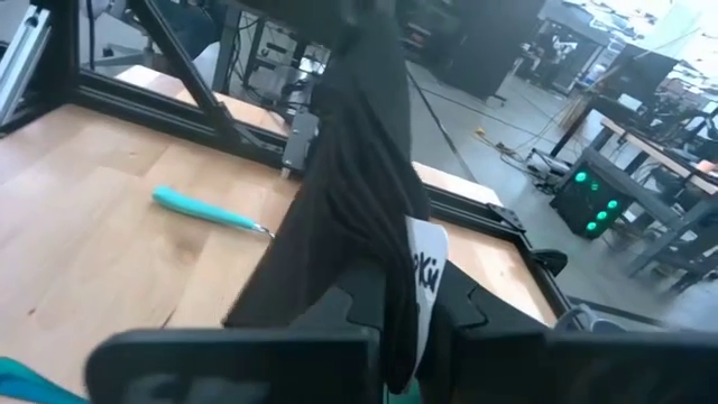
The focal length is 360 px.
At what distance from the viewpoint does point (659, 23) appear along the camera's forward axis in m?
3.667

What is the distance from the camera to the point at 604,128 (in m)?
3.428

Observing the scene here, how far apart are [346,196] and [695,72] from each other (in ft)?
15.006

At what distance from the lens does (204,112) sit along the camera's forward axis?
0.491 meters

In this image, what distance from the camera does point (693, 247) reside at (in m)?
2.847

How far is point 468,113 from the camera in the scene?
193.70 inches

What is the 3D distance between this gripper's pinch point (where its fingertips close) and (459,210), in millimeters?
542

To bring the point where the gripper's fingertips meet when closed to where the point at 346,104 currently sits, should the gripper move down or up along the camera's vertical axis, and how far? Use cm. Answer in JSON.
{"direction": "up", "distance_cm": 4.9}

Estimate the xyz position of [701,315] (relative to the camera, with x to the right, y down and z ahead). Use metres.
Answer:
(2.645, 0.883, 2.791)

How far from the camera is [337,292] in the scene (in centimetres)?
7.3

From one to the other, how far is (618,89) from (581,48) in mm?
1106

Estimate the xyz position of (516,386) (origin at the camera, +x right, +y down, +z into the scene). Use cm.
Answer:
(1.8, 2.1, 4.1)

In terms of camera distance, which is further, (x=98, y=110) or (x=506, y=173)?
(x=506, y=173)

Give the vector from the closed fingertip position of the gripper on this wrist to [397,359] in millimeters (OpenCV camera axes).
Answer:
(-2, 16, -31)

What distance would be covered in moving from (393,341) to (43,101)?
557 millimetres

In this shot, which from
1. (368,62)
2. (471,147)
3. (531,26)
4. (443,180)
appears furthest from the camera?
(531,26)

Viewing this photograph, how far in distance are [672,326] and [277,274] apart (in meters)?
3.325

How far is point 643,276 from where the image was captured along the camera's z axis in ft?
9.683

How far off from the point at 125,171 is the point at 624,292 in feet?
10.406

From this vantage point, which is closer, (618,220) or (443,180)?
(443,180)

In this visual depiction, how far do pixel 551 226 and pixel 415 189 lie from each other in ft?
11.004

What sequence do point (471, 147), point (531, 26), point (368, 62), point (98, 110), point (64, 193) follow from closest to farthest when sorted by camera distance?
point (368, 62) → point (64, 193) → point (98, 110) → point (471, 147) → point (531, 26)

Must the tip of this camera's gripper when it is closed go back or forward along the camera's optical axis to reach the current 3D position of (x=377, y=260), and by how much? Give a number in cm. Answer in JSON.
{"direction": "back", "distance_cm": 1.8}

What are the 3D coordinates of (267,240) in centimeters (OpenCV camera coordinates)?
(-10.1, 4.4, 41.1)

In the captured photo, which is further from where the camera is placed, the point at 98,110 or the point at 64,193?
the point at 98,110

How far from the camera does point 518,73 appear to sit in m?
4.793

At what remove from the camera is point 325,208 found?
0.390 ft
